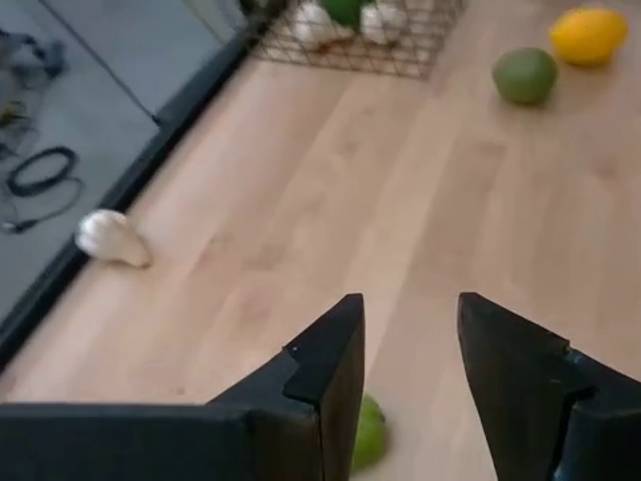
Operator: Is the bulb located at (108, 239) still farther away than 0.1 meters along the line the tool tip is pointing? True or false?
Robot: True
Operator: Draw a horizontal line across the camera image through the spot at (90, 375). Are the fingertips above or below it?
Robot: Above
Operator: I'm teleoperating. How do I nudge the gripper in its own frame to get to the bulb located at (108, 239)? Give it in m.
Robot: Left: 0.242 meters, down: 0.070 meters and forward: 0.261 meters
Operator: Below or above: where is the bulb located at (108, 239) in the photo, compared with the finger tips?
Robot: Above
